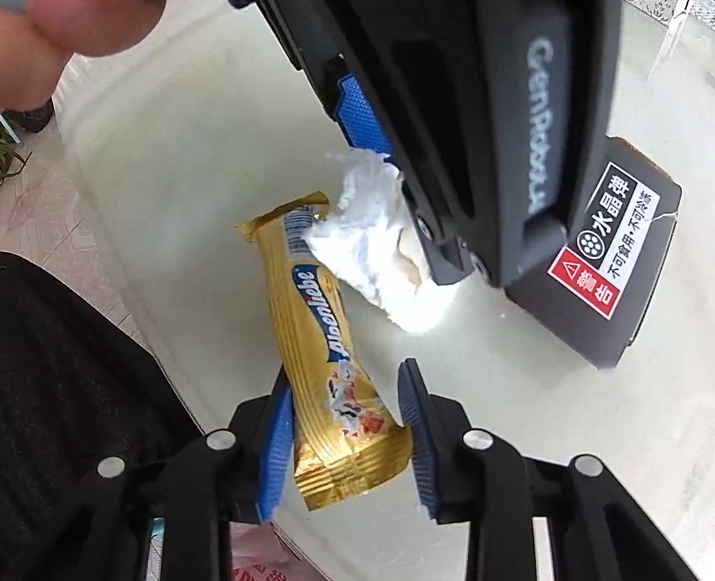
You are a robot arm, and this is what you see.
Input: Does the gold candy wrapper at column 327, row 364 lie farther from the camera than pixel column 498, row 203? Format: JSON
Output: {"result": true}
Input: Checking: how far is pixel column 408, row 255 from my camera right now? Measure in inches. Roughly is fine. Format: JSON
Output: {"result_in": 5}
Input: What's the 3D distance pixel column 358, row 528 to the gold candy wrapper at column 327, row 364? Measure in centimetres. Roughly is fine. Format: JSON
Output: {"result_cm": 7}
